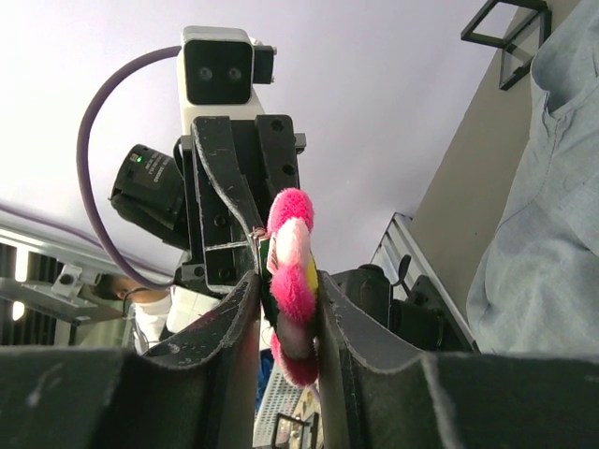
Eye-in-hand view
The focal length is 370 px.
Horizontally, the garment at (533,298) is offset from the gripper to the right.
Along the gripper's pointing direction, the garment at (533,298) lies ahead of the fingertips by 7 cm.
